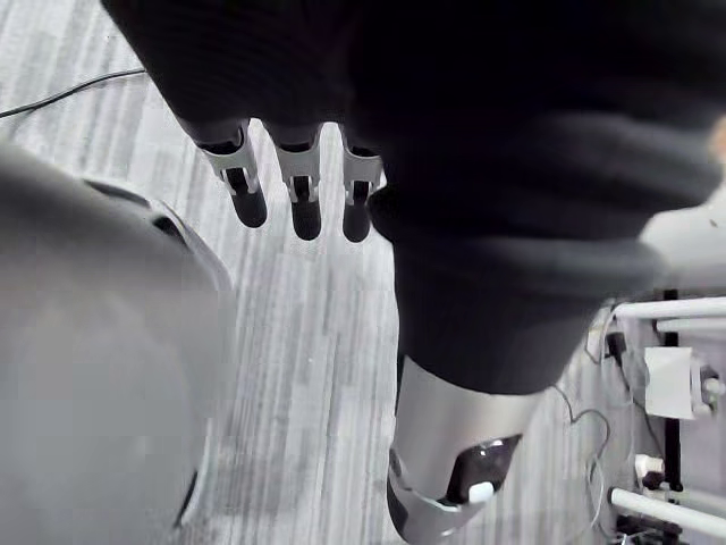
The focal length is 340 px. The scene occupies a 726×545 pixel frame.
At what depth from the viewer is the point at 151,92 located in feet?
1.950

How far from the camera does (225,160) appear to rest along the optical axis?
132 millimetres

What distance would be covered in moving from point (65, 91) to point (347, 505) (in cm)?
91.8

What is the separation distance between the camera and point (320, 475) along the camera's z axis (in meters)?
0.715

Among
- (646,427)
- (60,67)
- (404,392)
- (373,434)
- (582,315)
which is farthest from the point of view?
(646,427)

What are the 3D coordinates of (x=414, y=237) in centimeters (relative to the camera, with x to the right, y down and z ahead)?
(0.7, -0.8, 6.2)

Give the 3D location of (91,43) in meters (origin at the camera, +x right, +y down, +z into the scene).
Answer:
(-0.463, -0.387, 0.553)

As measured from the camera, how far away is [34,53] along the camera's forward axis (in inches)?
20.08

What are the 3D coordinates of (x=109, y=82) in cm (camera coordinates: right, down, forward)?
(-43.8, -32.7, 56.4)

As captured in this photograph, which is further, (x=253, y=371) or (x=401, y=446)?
(x=253, y=371)

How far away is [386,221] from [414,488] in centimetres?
9.2

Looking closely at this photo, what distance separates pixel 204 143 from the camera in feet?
0.380

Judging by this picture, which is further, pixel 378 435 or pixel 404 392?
pixel 378 435

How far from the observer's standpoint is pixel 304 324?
0.725 metres

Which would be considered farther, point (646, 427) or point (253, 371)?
point (646, 427)

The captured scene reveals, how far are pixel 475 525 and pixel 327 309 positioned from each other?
721 mm

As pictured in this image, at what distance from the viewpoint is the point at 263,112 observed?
0.085 metres

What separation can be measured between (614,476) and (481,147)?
1794mm

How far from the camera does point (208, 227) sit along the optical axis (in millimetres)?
631

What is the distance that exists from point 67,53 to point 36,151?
0.169 meters

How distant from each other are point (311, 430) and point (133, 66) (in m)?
0.744

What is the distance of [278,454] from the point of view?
67.2cm

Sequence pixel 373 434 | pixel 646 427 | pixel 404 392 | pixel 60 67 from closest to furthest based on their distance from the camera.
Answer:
pixel 404 392 → pixel 60 67 → pixel 373 434 → pixel 646 427
